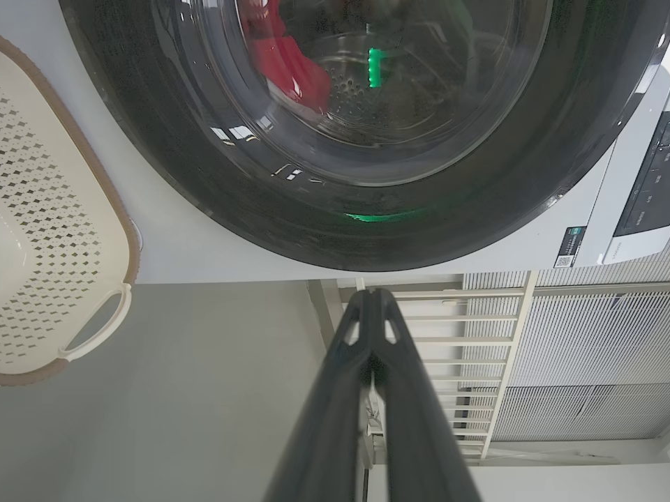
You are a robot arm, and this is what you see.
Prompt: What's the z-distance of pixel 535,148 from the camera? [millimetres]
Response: ~309 millimetres.

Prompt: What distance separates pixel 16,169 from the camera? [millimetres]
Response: ~422 millimetres.

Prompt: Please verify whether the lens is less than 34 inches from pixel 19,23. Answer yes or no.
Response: Yes.

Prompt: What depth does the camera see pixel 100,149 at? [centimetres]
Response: ~41.4 centimetres.

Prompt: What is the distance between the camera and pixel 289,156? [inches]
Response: ~15.5 inches.

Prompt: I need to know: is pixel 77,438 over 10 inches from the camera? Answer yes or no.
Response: Yes.

